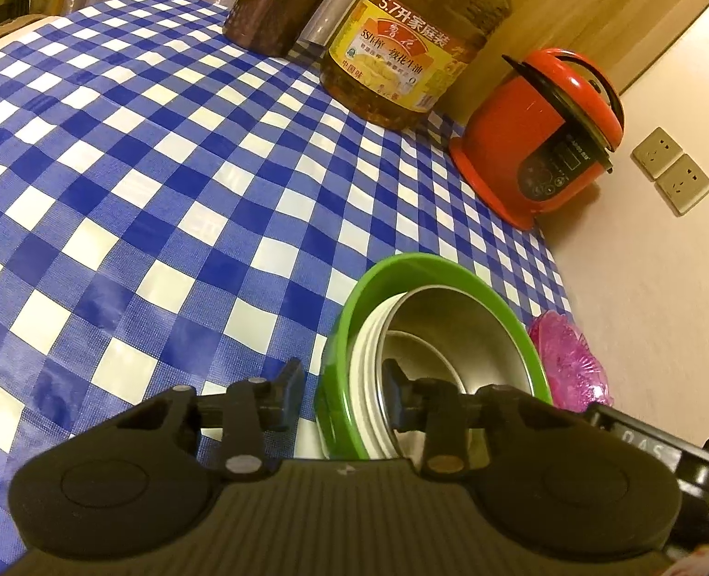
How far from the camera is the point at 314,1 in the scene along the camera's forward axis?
1.139ft

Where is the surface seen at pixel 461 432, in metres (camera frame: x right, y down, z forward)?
(0.026, 0.035, 0.076)

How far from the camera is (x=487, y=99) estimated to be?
0.449 m

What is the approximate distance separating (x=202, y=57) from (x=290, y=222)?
0.263 m

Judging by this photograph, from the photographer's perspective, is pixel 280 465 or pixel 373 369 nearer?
pixel 280 465

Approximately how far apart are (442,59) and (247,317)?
370 millimetres

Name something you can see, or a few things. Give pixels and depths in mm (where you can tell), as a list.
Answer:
- green bowl (348, 312)
- checked desk (122, 184): 185 mm
- orange cooker (538, 137): 385 mm
- wall (653, 290)
- big oil bottle (400, 67): 352 mm
- dark jar (266, 17): 343 mm

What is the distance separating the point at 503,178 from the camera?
44.9 centimetres

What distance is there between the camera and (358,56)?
0.357m

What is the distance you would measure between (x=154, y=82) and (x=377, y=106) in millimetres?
274

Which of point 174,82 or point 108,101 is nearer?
point 108,101

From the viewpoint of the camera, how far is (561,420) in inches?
2.90

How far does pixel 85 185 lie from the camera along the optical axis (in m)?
0.166

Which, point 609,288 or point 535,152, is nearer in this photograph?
point 535,152

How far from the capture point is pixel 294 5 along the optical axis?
0.339 meters

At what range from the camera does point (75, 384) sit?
119mm

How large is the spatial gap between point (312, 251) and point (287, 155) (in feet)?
0.357

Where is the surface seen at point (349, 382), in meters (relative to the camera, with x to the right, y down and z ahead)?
(-0.002, 0.035, 0.125)
